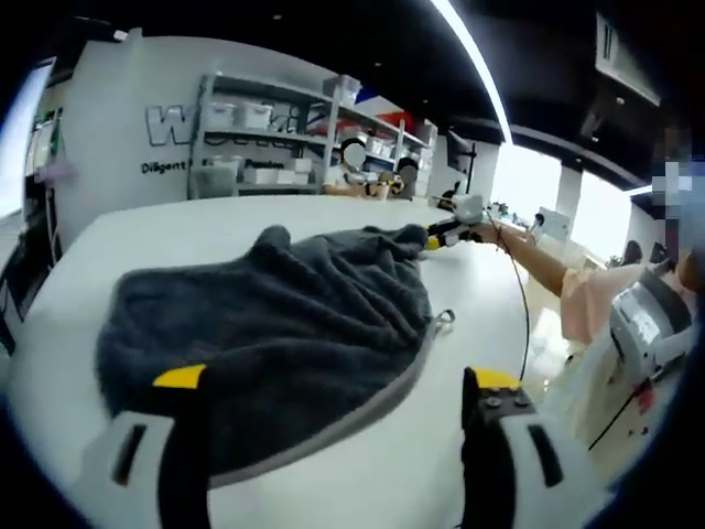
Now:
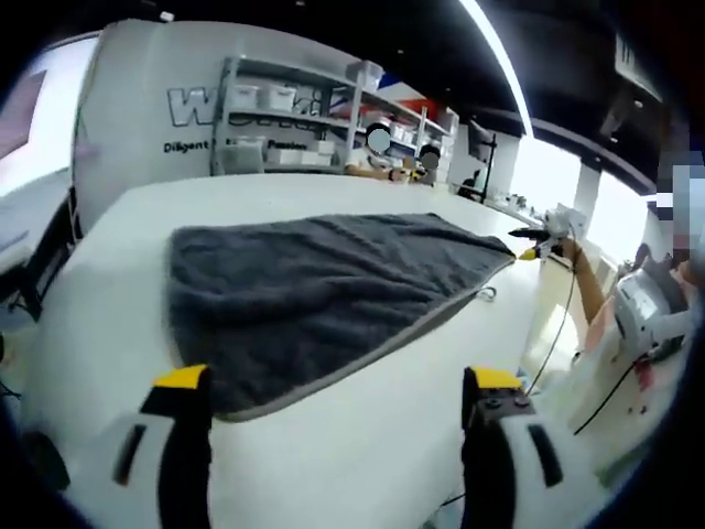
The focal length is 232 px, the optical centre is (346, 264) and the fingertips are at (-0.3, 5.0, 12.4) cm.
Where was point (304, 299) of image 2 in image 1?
[243, 369]
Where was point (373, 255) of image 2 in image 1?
[331, 300]
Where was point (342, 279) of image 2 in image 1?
[289, 342]
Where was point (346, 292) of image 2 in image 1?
[293, 361]
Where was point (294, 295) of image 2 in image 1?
[232, 364]
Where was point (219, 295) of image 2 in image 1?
[149, 363]
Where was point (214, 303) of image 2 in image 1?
[143, 373]
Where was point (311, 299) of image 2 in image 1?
[251, 369]
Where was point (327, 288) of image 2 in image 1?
[271, 354]
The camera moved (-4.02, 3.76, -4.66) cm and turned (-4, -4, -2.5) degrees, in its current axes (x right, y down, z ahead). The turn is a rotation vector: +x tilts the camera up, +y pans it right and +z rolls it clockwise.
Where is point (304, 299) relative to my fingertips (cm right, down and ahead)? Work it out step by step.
In image 1: (243, 369)
Lens distortion: too large to triangulate
Depth by eye ≈ 21.3 cm
Right of the camera = (x - centre x) × depth / focal length = (304 - 346) × 21.3 / 232 = -3.9 cm
Down from the camera = (y - centre y) × depth / focal length = (299 - 264) × 21.3 / 232 = 3.2 cm
Offset = (right, down, depth) - fingertips = (-3.9, 3.2, 21.3) - (-0.3, 5.0, 12.4) = (-3.6, -1.8, 8.9) cm
Between the fingers? no
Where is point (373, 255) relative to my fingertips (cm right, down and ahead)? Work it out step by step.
In image 1: (331, 300)
Lens distortion: small
With the camera's turn undone = (331, 300) rotated by (4, 4, 2.5) degrees = (346, 283)
Shift in y = 283 - 255 = 28 px
Pixels from centre = 283 - 264 = 19 px
Depth = (focal length × move down - pixels from centre × move ahead) / shift = (232 × 3.76 - 19 × (-4.66)) / 28 = (872.32 - (-88.54)) / 28 = 960.86 / 28 = 34.3 cm
Right of the camera ≈ 4.1 cm
Down from the camera ≈ -1.5 cm
Offset = (right, down, depth) - fingertips = (4.1, -1.5, 34.3) - (-0.3, 5.0, 12.4) = (4.4, -6.5, 21.9) cm
Between the fingers? no
